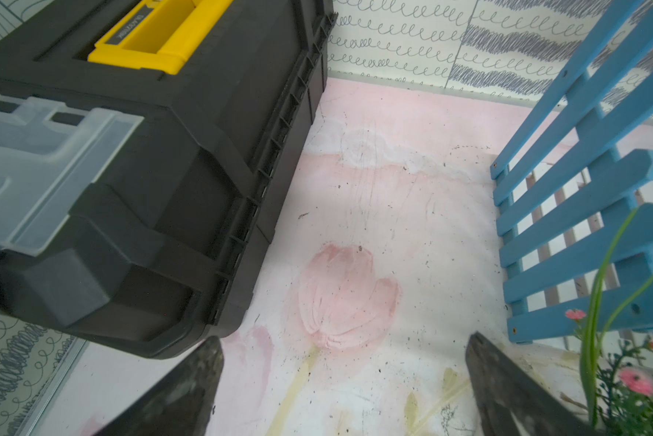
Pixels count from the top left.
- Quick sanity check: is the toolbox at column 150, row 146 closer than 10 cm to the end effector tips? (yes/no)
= No.
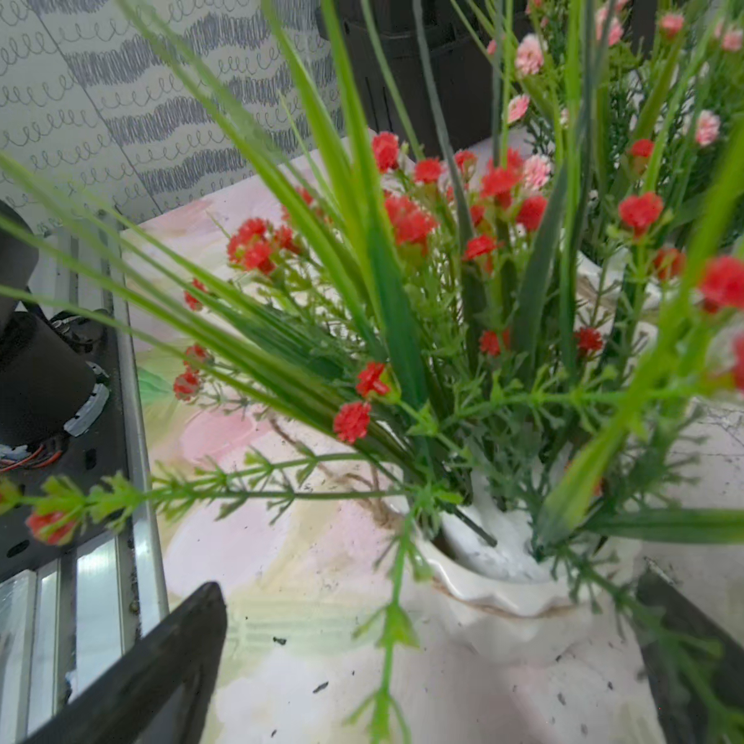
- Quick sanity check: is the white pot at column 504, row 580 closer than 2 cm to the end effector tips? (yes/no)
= No.
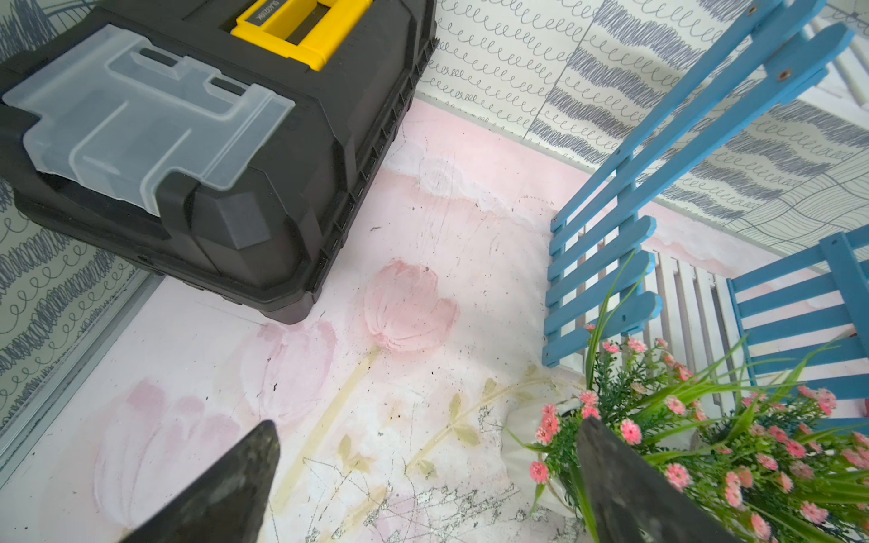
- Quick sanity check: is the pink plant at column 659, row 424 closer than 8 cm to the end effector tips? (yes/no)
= No.
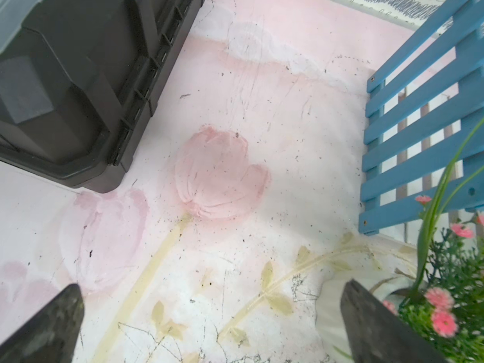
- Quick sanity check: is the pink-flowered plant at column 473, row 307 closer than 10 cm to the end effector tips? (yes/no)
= No.
